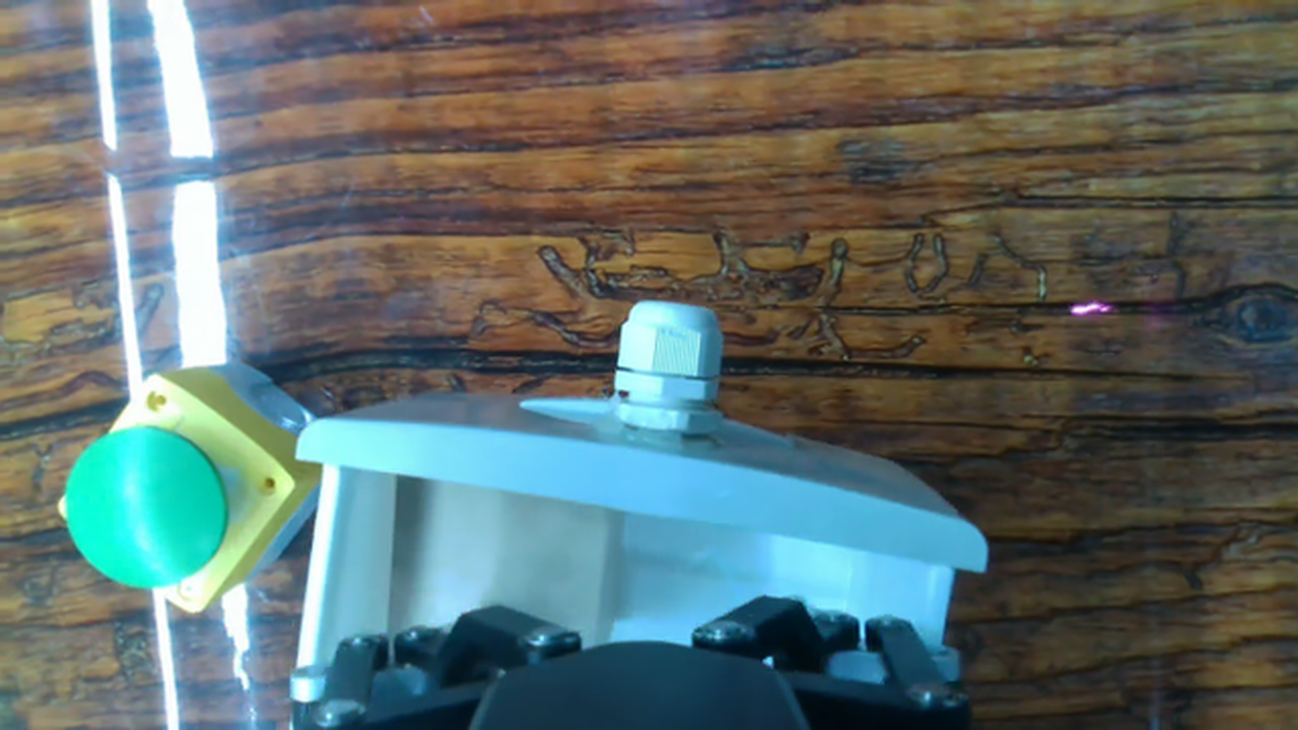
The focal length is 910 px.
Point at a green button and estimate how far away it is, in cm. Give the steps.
Location: (147, 493)
Edge pixels: (65, 507), (226, 507)
Apparent size = 226 - 65 = 161 px
Real size ≈ 5.7 cm
Depth = focal length * real size / apparent size = 910 * 5.7 / 161 = 32.2 cm
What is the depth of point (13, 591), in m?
0.43
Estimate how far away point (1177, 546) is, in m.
0.40
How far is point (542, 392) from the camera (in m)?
0.41
